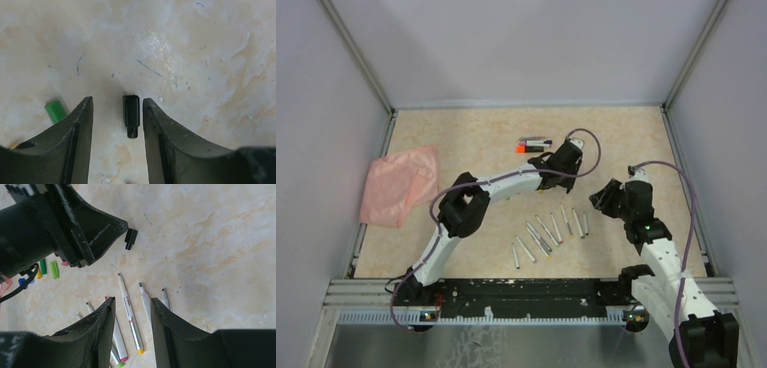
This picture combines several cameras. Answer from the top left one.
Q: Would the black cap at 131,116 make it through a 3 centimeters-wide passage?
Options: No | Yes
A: Yes
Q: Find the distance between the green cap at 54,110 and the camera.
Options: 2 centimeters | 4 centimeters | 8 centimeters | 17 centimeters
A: 17 centimeters
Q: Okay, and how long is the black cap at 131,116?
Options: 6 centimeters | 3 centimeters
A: 3 centimeters
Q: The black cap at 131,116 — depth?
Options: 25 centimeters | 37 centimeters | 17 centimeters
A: 17 centimeters
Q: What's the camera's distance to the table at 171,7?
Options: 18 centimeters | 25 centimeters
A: 18 centimeters
